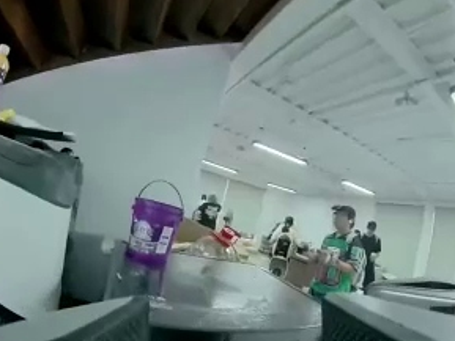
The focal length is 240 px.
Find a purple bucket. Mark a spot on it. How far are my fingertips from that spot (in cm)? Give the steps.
Where the fingertips would meet: pixel (249, 292), depth ≈ 11.0 cm
Purple bucket: pixel (155, 220), depth ≈ 66.8 cm
Forward = object depth - fingertip depth = 66.8 - 11.0 = 55.8 cm
Right of the fingertips ≈ -23.4 cm
Down from the fingertips ≈ 5.7 cm
Distance = √(forward² + right² + down²) = √(55.8² + (-23.4)² + 5.7²) = 60.8 cm
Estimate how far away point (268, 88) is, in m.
2.84
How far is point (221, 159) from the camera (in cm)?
484.8
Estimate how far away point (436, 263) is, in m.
3.97
